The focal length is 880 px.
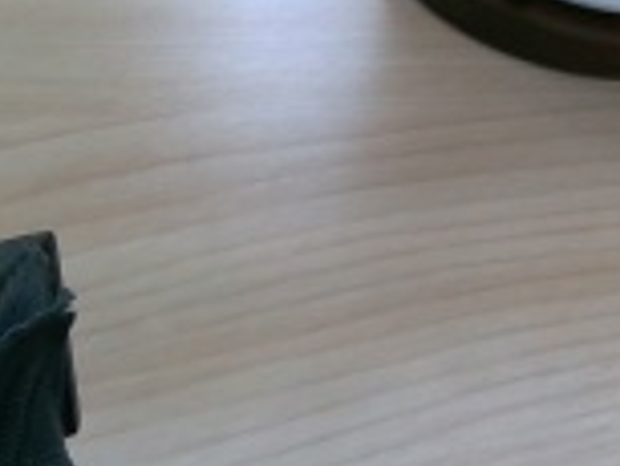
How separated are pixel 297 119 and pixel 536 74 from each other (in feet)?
0.217

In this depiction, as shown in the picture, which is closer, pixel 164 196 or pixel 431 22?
pixel 164 196

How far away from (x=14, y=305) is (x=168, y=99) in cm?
11.3

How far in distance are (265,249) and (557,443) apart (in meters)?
0.063

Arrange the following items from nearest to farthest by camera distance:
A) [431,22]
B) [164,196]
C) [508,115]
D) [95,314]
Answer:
[95,314]
[164,196]
[508,115]
[431,22]

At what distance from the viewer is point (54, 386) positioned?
3.43 inches

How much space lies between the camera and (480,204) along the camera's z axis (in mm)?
182

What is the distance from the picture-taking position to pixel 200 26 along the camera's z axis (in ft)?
0.688

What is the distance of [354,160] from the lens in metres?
0.186

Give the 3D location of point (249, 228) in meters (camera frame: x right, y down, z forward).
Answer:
(-0.011, -0.001, 0.169)

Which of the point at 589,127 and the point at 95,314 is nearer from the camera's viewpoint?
the point at 95,314

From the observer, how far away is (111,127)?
182 mm

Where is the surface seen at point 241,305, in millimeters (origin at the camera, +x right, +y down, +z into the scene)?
(-12, 13, 156)

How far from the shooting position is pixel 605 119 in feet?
0.686

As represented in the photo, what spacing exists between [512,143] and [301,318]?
0.072 metres

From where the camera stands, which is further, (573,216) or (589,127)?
(589,127)

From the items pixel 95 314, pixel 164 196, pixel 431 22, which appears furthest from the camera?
pixel 431 22

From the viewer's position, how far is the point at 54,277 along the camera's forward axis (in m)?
0.091

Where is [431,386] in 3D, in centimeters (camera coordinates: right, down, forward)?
(2.1, 2.7, 14.9)

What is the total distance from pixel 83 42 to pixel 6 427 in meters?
0.136

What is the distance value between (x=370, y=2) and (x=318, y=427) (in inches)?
4.97

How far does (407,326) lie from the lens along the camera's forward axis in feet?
0.518

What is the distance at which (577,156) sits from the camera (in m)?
0.198
